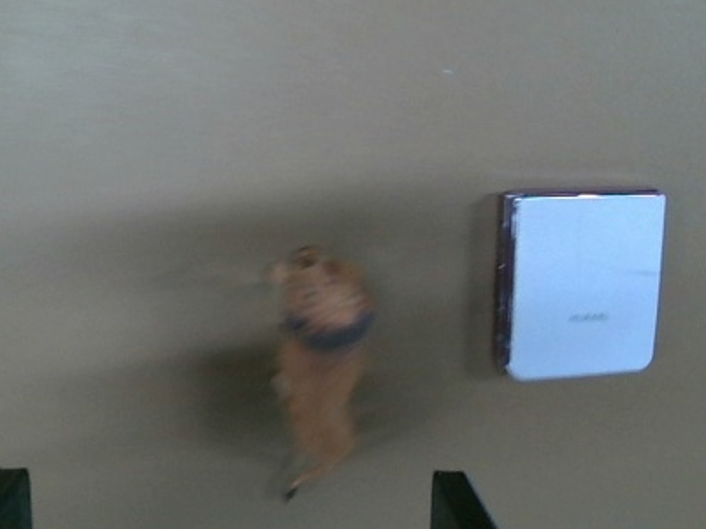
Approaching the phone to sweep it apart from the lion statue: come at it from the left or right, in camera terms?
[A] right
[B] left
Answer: [B]
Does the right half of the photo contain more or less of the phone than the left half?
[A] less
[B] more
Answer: [B]
